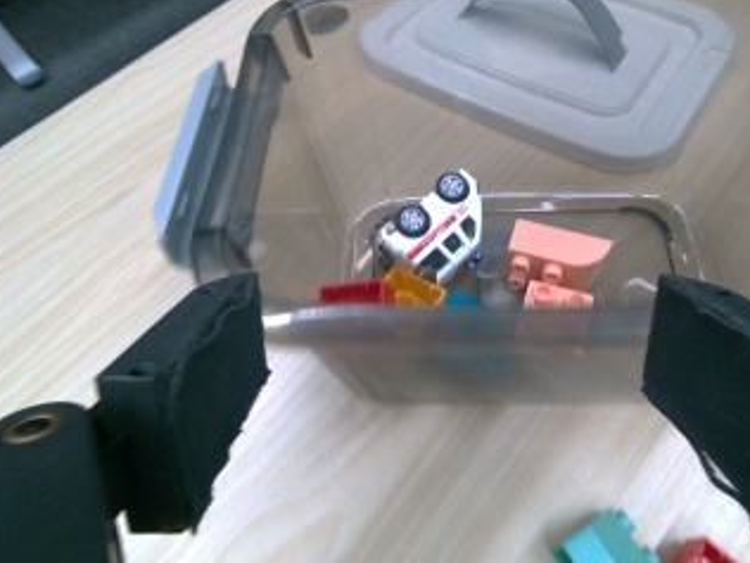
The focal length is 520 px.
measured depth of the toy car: 254 millimeters.
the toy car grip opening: 38 millimeters.
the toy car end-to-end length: 53 millimeters.
